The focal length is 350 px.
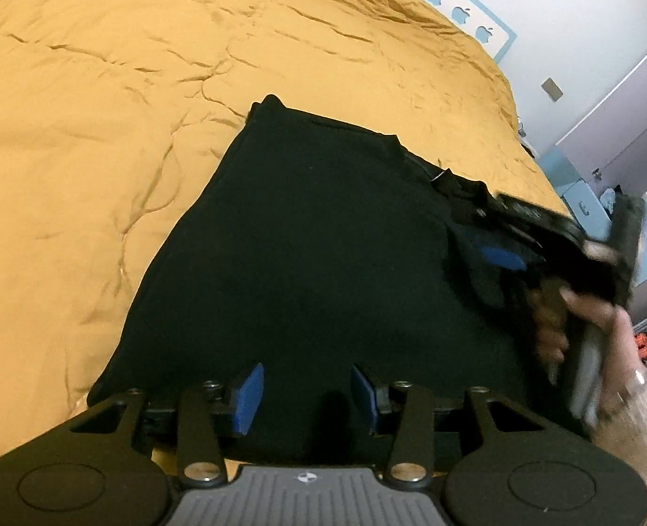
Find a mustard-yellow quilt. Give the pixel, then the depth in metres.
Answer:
(69, 152), 0.181 metres

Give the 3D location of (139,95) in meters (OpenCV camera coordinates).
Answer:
(-0.160, -0.151, 0.255)

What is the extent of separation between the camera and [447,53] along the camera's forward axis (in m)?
1.276

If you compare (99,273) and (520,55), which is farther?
(520,55)

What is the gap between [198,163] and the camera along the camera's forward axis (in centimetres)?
24.4

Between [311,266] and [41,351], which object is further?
[311,266]

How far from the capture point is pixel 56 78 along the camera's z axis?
0.211 metres

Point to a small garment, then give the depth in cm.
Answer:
[323, 264], 21.8 cm

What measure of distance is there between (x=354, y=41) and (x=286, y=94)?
569mm

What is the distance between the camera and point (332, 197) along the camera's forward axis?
26.3 cm

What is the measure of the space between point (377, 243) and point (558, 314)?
0.144 meters

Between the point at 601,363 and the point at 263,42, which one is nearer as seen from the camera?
the point at 601,363

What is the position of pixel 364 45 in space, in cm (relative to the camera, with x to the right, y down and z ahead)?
(11.1, -57.6, 79.8)

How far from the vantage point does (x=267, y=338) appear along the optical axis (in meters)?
0.169

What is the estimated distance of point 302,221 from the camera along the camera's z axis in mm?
230

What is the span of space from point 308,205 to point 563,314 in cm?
19.5

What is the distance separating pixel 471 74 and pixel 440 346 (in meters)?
1.493

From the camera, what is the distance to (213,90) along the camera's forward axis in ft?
1.037

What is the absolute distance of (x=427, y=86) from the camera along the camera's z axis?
861 mm
